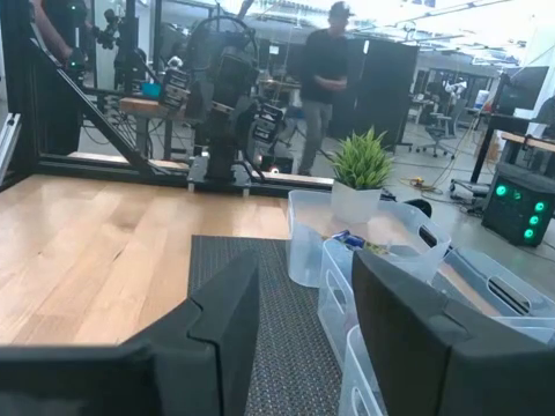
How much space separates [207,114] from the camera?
0.550 metres

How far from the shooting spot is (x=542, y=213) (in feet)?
10.029

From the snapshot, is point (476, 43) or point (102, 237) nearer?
point (102, 237)

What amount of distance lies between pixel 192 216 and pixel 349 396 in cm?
41.1

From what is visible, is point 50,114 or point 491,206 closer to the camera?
point 50,114

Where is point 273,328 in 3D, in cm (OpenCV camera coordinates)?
(-0.4, 12.1, 37.4)

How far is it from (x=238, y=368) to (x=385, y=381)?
0.038m

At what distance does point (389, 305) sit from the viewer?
0.272 feet

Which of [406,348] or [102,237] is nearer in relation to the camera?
[406,348]

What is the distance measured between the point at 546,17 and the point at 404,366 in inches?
186.14

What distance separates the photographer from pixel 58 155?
717mm

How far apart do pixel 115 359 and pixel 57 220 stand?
0.582 metres

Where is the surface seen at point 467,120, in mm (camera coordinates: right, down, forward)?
(2392, -1097, 4657)

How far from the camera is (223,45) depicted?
596mm

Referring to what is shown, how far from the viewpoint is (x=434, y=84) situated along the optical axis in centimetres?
474.1

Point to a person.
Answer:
[327,69]

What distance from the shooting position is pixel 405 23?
447.4 centimetres

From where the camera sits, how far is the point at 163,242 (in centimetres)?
51.7
